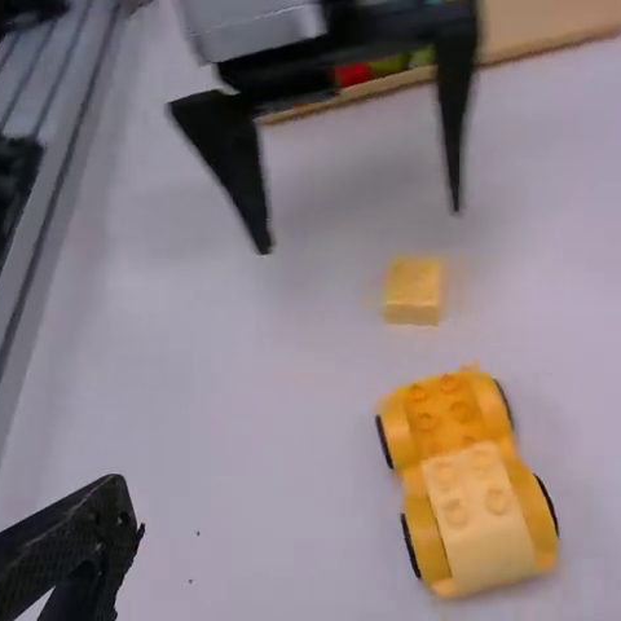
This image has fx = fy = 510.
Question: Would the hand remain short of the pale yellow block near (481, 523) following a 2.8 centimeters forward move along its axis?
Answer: yes

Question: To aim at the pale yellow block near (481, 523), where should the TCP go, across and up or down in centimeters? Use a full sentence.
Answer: Getting the TCP in line with the pale yellow block near (481, 523) takes 3.8 centimeters right and 8.0 centimeters down.

